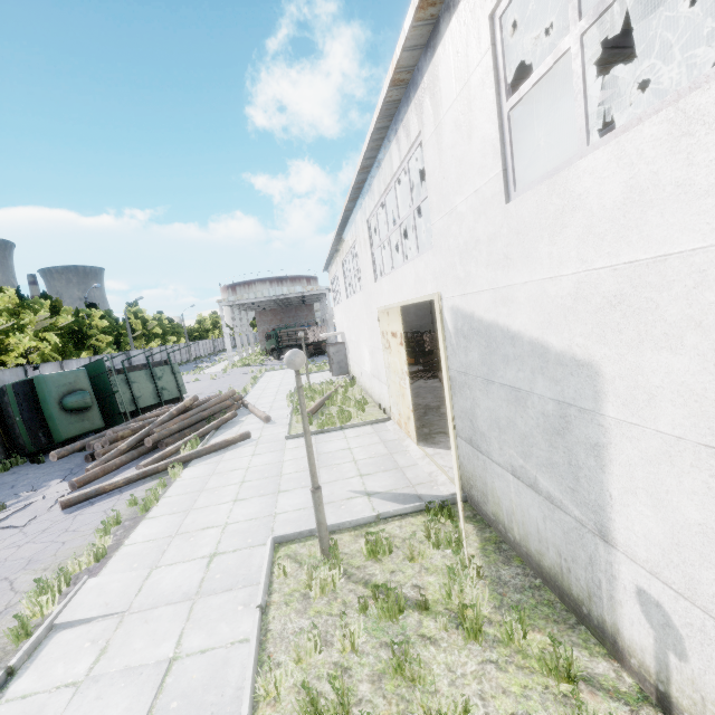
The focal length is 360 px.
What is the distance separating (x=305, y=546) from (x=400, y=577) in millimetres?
1848

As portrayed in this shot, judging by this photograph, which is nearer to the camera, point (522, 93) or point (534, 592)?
point (522, 93)

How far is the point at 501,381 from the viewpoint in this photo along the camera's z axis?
504 cm

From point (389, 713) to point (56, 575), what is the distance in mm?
5975

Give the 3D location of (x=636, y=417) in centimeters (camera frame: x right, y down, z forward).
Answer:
(233, 50, 299)

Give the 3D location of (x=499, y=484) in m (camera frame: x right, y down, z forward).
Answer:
(2.21, 1.96, 5.54)

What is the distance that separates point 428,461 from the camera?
884 cm

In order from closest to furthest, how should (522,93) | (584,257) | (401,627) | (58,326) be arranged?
(584,257)
(522,93)
(401,627)
(58,326)

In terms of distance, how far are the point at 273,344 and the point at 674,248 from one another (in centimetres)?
4451

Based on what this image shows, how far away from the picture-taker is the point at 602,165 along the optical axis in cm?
294

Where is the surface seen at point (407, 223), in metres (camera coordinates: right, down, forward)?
(2.63, -7.07, 18.94)

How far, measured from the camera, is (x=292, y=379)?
26.7m

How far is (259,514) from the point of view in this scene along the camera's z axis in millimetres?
7574

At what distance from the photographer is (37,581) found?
18.4 feet

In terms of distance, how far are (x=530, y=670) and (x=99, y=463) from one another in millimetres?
12681

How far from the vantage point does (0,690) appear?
14.0ft

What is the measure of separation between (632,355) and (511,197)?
7.79 ft

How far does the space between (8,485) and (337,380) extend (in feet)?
48.0

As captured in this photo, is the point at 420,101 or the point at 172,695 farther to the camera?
the point at 420,101

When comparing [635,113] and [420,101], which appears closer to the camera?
[420,101]

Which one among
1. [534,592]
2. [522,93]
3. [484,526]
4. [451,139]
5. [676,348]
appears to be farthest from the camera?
[484,526]

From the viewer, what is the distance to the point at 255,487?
891 cm

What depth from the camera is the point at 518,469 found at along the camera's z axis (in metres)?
4.93
